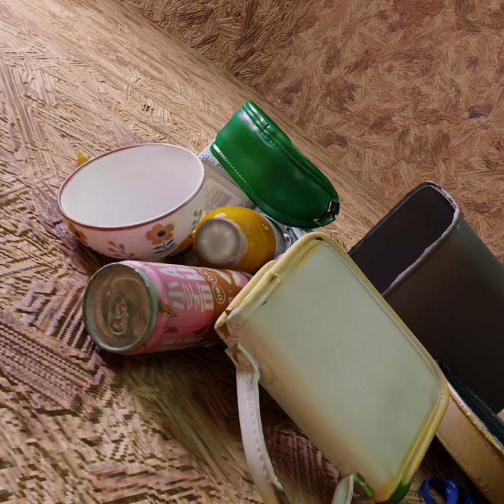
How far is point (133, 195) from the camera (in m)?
0.585
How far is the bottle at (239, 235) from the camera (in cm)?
59.0
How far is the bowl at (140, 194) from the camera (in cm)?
51.2
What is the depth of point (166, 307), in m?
0.417
